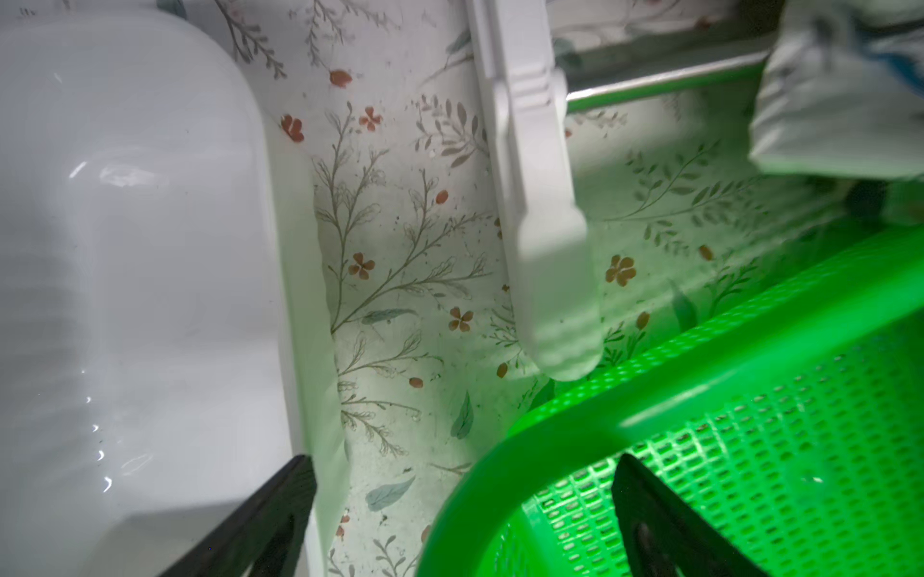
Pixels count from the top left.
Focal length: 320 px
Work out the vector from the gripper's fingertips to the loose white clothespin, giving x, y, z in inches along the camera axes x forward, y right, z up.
[1.6, 1.3, 3.1]
